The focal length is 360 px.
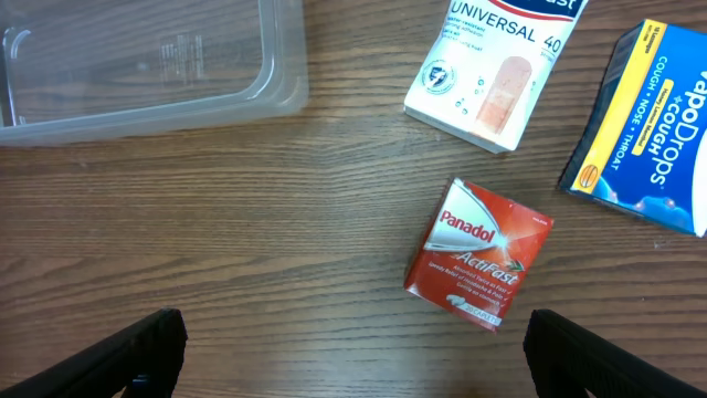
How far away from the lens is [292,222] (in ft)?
0.978

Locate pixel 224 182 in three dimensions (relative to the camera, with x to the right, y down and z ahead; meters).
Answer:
(-0.108, -0.013, 0.307)

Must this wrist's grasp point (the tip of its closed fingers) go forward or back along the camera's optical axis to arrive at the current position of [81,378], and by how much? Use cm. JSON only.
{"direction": "back", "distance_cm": 3.3}

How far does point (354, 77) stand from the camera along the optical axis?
0.280 metres

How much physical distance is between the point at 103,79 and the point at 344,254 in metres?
0.271

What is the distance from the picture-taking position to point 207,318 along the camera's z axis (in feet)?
1.050

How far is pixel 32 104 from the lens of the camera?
34.1 cm

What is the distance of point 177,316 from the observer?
0.305 feet

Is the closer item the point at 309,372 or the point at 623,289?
the point at 623,289

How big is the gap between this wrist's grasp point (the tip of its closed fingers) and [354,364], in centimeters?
22.6

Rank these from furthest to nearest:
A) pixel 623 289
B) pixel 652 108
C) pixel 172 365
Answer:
pixel 623 289
pixel 652 108
pixel 172 365

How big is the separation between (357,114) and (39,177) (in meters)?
0.318

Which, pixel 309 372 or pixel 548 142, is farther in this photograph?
pixel 309 372

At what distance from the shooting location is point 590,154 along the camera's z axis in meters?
0.222

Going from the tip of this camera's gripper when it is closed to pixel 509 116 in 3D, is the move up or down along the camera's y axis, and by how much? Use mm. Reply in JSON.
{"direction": "up", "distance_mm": 85}

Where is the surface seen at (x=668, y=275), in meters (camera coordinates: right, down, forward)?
(0.221, 0.054, 0.247)

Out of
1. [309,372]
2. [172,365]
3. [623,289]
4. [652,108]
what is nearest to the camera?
[172,365]

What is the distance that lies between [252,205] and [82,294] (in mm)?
203

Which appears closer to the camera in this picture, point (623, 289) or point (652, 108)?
point (652, 108)

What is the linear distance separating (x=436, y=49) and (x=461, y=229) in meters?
0.119

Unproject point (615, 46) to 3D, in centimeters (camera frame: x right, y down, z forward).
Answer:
(18.0, -10.2, 24.0)

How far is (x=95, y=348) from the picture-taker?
0.228 ft

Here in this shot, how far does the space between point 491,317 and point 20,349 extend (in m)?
0.457

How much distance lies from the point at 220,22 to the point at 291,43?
81mm

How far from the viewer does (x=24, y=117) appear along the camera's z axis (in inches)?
13.52

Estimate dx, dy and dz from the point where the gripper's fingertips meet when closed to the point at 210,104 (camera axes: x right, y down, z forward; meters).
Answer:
(-0.078, -0.087, 0.105)

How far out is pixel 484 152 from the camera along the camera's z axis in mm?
265
